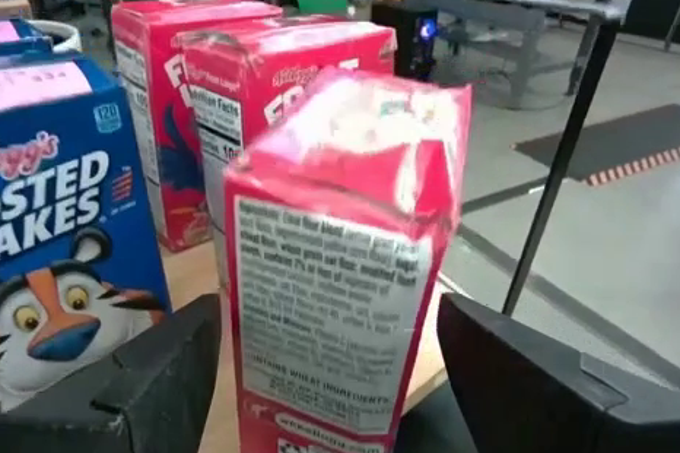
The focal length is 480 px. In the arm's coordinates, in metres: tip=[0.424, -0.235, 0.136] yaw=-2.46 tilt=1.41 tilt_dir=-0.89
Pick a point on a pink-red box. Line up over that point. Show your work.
Pink-red box: at (343, 272)
Spot straight below the gripper: (342, 321)
Gap right in the image ≈ -0.003 m
Gap up in the image ≈ -0.016 m, after correcting for the viewing angle (in raw pixels, the point is above the landing spot)
Image right, in the arm's axes = (cos(yaw), sin(yaw)) = (cos(-2.46), sin(-2.46)) = (-0.777, -0.630)
Image up, in the arm's axes = (-sin(yaw), cos(yaw)) = (0.630, -0.777)
Move = gap right × image right + gap up × image up = -0.003 × (-0.777, -0.630) + (-0.016) × (0.630, -0.777) = (-0.008, 0.014) m
Target = tip + move = (0.424, -0.235) + (-0.008, 0.014) = (0.416, -0.221) m
Length of the move = √((-0.008)² + 0.014²) = 0.016 m
Lined up to begin with (within 0.02 m)? 0.016 < 0.02, so yes
